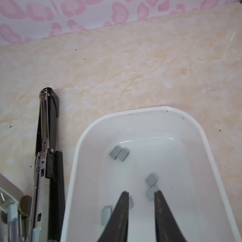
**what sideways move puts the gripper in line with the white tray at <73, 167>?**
Left: 7.9 centimeters.

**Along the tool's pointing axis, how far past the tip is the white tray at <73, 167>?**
Roughly 6.2 centimeters.

